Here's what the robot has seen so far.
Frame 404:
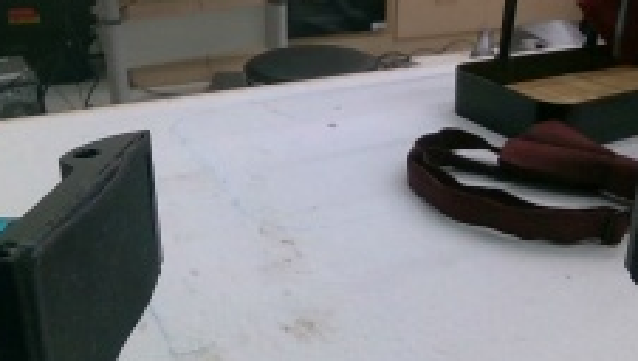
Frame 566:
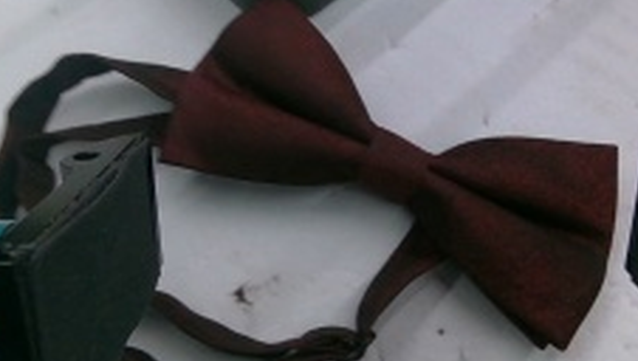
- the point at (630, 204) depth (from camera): 0.17 m.
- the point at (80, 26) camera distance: 0.19 m.
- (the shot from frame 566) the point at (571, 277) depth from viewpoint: 0.15 m.
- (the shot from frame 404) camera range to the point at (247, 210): 0.29 m.
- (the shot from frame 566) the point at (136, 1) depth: 0.20 m.
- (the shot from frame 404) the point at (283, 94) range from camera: 0.45 m.
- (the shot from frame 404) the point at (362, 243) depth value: 0.26 m.
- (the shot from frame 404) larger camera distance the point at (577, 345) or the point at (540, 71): The point at (540, 71).
